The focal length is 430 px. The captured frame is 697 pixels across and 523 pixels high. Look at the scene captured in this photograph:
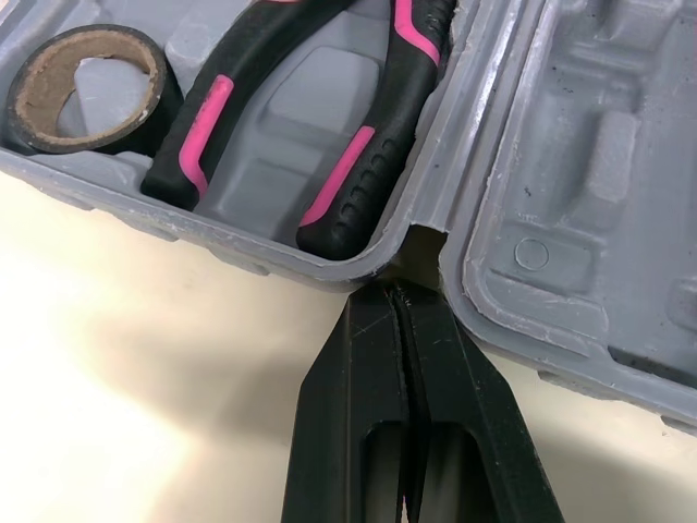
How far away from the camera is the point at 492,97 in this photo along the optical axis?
0.094m

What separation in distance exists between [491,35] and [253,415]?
0.339 feet

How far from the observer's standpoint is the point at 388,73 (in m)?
0.103

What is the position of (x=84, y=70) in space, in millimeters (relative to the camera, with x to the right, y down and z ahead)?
(-68, -49, 109)

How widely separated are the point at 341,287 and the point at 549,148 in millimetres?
63

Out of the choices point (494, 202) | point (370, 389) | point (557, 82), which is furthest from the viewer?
point (557, 82)

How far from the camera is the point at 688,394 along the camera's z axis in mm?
73

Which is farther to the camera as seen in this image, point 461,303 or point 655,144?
point 655,144

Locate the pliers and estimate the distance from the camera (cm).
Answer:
(361, 131), 9.8 cm

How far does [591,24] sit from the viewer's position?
0.116m

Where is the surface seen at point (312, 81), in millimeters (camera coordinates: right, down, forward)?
(-10, -48, 113)

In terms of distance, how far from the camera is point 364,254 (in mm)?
81

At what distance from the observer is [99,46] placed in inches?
4.35

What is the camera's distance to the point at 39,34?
4.62 inches

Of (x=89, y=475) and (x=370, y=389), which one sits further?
(x=89, y=475)

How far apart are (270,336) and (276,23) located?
0.080 m

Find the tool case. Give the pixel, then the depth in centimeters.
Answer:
(588, 163), 10.1 centimeters

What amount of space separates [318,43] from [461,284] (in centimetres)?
8.1

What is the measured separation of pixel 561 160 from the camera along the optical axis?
4.02 inches
